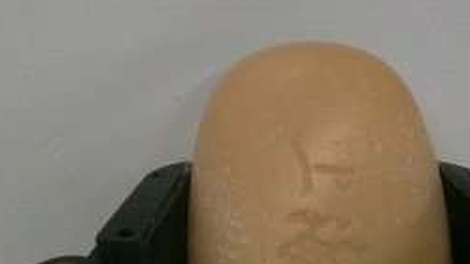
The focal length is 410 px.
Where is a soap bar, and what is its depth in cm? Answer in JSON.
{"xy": [319, 257], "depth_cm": 7.1}
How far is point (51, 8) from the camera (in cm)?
14.4
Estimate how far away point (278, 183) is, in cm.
7.7
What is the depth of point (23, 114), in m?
0.13
